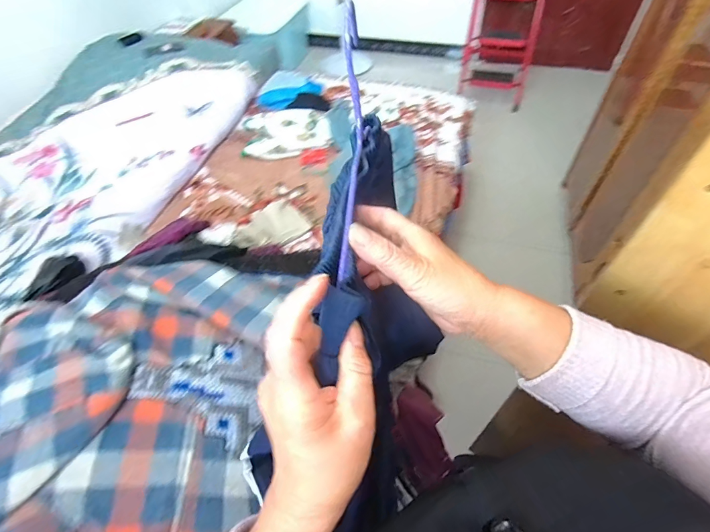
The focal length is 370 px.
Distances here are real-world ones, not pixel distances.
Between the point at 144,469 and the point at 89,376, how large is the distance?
13.2 cm

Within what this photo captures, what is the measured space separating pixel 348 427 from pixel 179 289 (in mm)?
469

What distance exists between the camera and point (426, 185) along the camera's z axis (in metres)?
1.189

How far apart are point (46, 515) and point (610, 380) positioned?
1.713 feet

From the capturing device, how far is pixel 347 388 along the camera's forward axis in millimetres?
222

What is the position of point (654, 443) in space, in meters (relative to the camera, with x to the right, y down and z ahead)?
(0.228, 0.135, 0.280)

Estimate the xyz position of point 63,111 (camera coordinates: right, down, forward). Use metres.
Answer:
(-1.083, -0.576, 1.405)

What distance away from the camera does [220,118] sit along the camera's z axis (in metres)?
1.368

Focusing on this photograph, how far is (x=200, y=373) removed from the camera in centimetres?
51.4

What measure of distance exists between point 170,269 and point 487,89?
2.283 metres

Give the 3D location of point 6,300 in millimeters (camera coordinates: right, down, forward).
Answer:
(-822, 80, 908)

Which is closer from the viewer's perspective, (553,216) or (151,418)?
(151,418)

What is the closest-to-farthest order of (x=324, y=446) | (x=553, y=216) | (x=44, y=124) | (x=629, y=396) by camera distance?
(x=324, y=446)
(x=629, y=396)
(x=44, y=124)
(x=553, y=216)

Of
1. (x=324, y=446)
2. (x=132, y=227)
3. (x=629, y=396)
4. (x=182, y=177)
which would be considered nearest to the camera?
(x=324, y=446)

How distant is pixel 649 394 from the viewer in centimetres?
27.3

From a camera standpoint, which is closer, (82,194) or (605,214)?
(82,194)

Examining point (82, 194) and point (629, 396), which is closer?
point (629, 396)

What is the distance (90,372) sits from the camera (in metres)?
0.457

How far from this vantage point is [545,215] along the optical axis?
2.180 metres

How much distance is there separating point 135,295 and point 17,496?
271 mm

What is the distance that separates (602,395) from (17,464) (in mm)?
548

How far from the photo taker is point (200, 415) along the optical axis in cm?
47.2

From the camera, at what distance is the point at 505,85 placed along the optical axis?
2.234m
